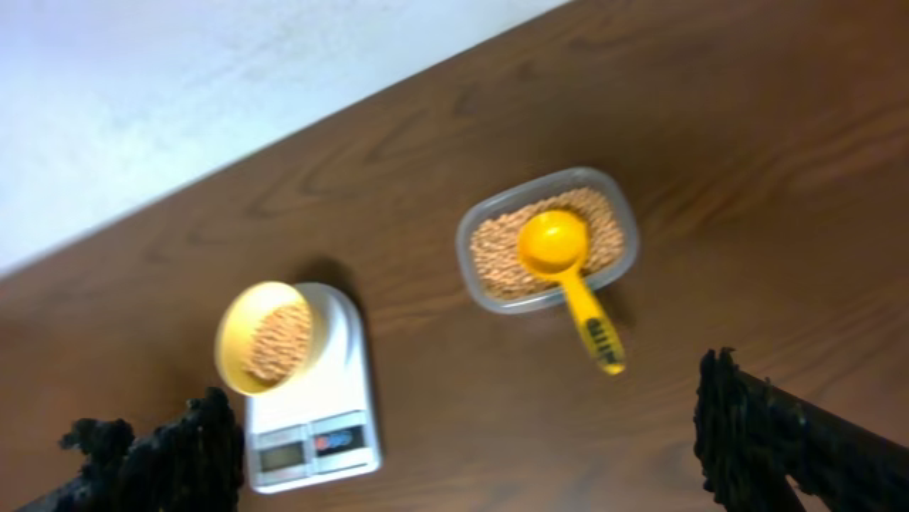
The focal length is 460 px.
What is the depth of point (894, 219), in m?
0.40
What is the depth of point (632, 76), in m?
0.54
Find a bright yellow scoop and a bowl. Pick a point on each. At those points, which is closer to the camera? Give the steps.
Bright yellow scoop: at (554, 239), depth ≈ 43.6 cm
Bowl: at (270, 296), depth ≈ 51.3 cm
Comparison: 43.6 < 51.3
Closer: bright yellow scoop
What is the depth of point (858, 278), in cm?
39.2
